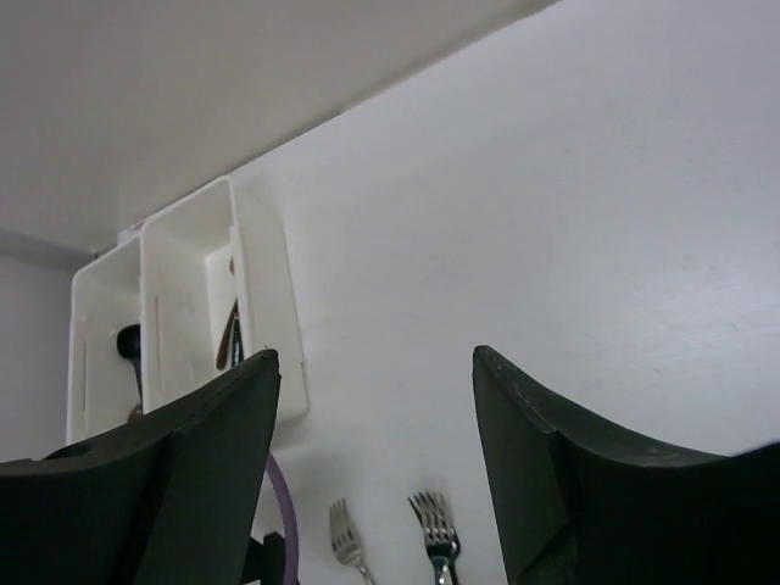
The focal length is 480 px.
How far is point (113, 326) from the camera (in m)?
0.628
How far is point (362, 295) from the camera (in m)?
0.498
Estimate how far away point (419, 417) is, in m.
0.438
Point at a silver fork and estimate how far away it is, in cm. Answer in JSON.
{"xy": [432, 511], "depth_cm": 41.2}
